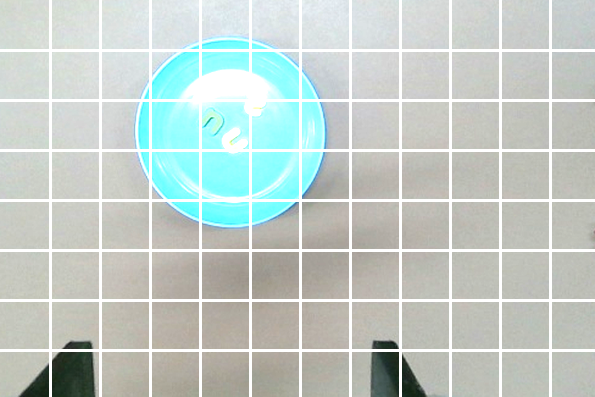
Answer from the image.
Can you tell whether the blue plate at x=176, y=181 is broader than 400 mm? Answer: no
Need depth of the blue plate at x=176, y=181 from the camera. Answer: Close to 511 mm.
